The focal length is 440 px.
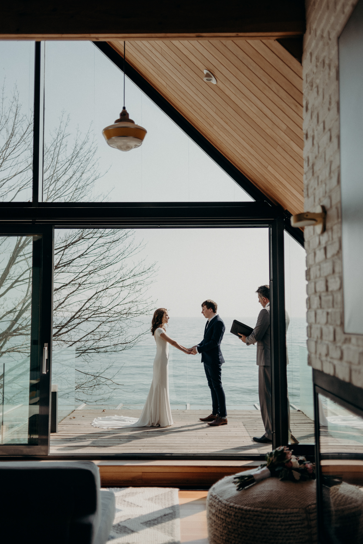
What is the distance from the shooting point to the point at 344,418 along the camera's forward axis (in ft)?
5.78

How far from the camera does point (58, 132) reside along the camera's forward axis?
414cm

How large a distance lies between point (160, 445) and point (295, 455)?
1.37 m

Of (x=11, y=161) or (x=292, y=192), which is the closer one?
(x=292, y=192)

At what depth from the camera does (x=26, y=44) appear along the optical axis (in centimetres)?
412

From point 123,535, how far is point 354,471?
1.74 meters

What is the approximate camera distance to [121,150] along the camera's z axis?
2934mm

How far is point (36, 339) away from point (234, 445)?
218 centimetres

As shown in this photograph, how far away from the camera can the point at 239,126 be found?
3326 millimetres

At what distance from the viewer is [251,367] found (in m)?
9.87

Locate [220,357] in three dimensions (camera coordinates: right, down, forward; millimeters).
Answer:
(482, 1062, 5414)

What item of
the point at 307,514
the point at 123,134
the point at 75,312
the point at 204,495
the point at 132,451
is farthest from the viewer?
the point at 75,312

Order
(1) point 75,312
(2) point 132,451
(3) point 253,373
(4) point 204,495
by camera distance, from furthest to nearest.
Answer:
(3) point 253,373 → (1) point 75,312 → (2) point 132,451 → (4) point 204,495

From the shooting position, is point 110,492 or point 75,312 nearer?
point 110,492

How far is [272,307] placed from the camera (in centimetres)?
388

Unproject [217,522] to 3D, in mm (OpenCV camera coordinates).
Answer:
(198, 1383, 2410)

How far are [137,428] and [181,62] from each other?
397cm

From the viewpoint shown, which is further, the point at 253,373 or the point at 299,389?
the point at 253,373

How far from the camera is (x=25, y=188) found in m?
4.05

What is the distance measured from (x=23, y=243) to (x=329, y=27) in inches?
121

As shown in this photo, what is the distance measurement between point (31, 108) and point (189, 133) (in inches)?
59.1

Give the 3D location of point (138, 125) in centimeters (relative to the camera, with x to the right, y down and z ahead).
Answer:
(-28, -95, 285)

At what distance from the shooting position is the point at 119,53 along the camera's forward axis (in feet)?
13.6
